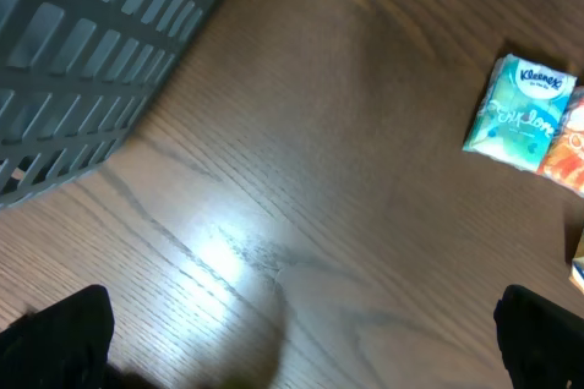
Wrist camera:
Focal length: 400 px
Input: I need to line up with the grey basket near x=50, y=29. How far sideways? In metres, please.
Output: left 0.096 metres
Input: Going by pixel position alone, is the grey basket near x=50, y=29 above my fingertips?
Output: yes
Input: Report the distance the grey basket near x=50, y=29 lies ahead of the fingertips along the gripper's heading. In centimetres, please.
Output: approximately 9.0 centimetres
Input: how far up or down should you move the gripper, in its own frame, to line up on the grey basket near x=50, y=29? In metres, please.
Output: up 0.054 metres
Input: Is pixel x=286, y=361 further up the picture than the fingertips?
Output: no
